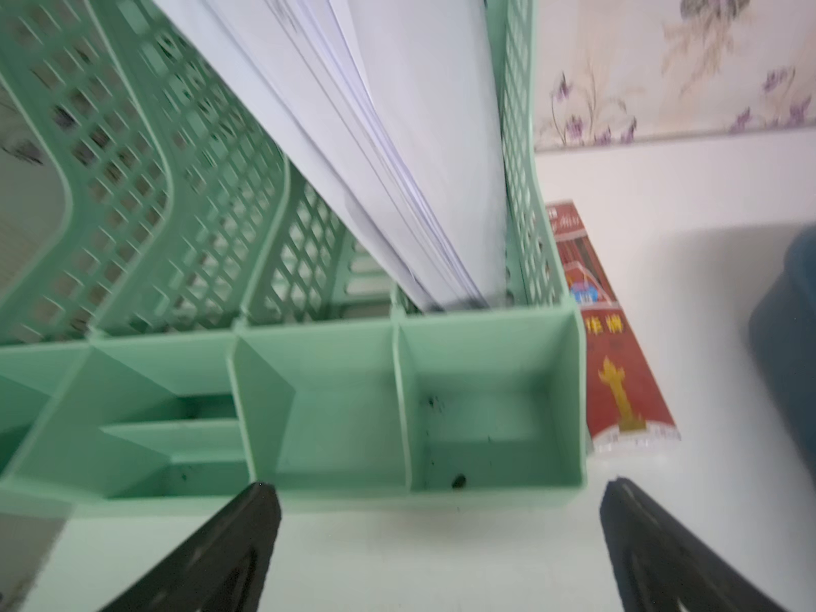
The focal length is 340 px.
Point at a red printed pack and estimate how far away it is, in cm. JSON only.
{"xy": [628, 417], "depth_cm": 19.6}
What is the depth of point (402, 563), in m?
0.184
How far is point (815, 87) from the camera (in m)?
0.365
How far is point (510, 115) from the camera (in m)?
0.286
